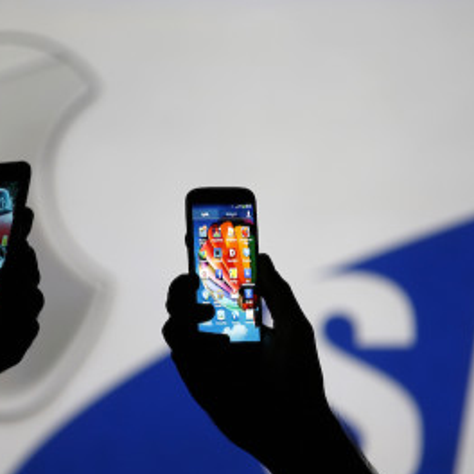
[INFO] spatial distance the smartphone at (225, 259) to the point at (471, 376): 43.9 cm.
[INFO] spatial distance the point at (300, 410) to the point at (13, 313): 27.6 cm.
[INFO] camera-to-smartphone at (225, 259) distance: 83.3 cm.
[INFO] lens-to-point at (401, 377) distance: 115.3 cm.
[INFO] the point at (300, 410) depth from viewpoint: 68.8 cm.
[INFO] the point at (13, 313) z-depth: 84.0 cm.
[INFO] depth to the point at (471, 376): 115.5 cm.
